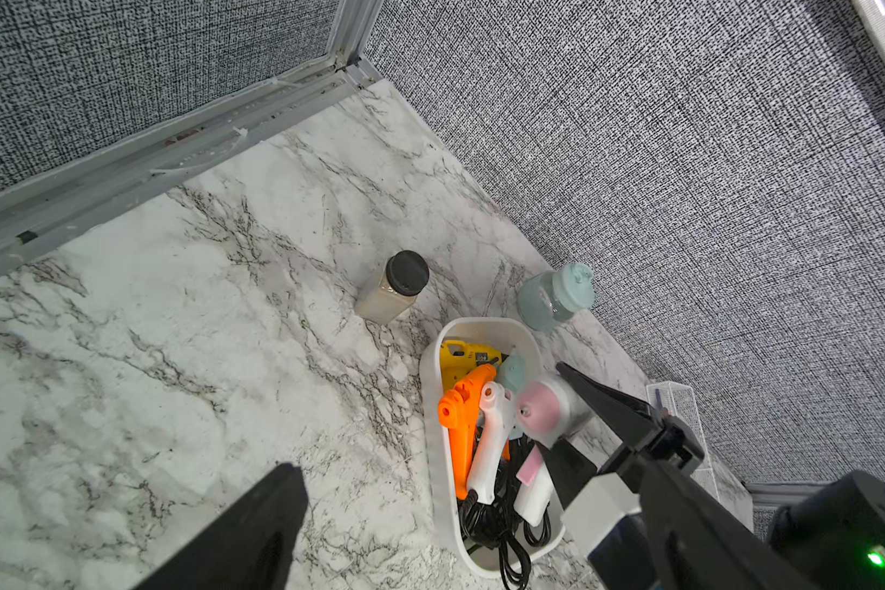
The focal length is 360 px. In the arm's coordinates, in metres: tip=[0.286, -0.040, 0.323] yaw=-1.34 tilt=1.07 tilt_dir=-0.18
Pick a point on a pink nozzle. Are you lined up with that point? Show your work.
Pink nozzle: at (540, 410)
Where the gripper would land if lowered vertically: (259, 473)
Offset right in the image ≈ 0.135 m
Offset up in the image ≈ 0.037 m
Image right, in the arm's axes = (cos(yaw), sin(yaw)) = (cos(-1.34), sin(-1.34)) = (0.229, -0.973)
Image up, in the arm's axes = (-sin(yaw), cos(yaw)) = (0.973, 0.229)
Move = offset right × image right + offset up × image up = 0.135 × (0.229, -0.973) + 0.037 × (0.973, 0.229) = (0.067, -0.123) m
Goal = tip + move = (0.286, -0.040) + (0.067, -0.123) = (0.353, -0.163) m
Length of the move = √(0.067² + (-0.123)²) = 0.140 m
Lined up (within 0.02 m)? 0.140 ≥ 0.02, so no
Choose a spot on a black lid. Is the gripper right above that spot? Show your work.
Black lid: at (408, 271)
Where the gripper would land if lowered vertically: (259, 473)
Offset right in the image ≈ 0.079 m
Offset up in the image ≈ 0.168 m
Image right, in the arm's axes = (cos(yaw), sin(yaw)) = (cos(-1.34), sin(-1.34)) = (0.229, -0.973)
Image up, in the arm's axes = (-sin(yaw), cos(yaw)) = (0.973, 0.229)
Move = offset right × image right + offset up × image up = 0.079 × (0.229, -0.973) + 0.168 × (0.973, 0.229) = (0.182, -0.038) m
Goal = tip + move = (0.286, -0.040) + (0.182, -0.038) = (0.468, -0.078) m
Length of the move = √(0.182² + (-0.038)²) = 0.186 m
Lined up (within 0.02 m)? 0.186 ≥ 0.02, so no
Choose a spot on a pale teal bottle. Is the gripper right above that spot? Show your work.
Pale teal bottle: at (552, 298)
Where the gripper would land if lowered vertically: (259, 473)
Offset right in the image ≈ 0.322 m
Offset up in the image ≈ 0.211 m
Image right, in the arm's axes = (cos(yaw), sin(yaw)) = (cos(-1.34), sin(-1.34)) = (0.229, -0.973)
Image up, in the arm's axes = (-sin(yaw), cos(yaw)) = (0.973, 0.229)
Move = offset right × image right + offset up × image up = 0.322 × (0.229, -0.973) + 0.211 × (0.973, 0.229) = (0.279, -0.265) m
Goal = tip + move = (0.286, -0.040) + (0.279, -0.265) = (0.565, -0.305) m
Length of the move = √(0.279² + (-0.265)²) = 0.385 m
Lined up (within 0.02 m)? 0.385 ≥ 0.02, so no
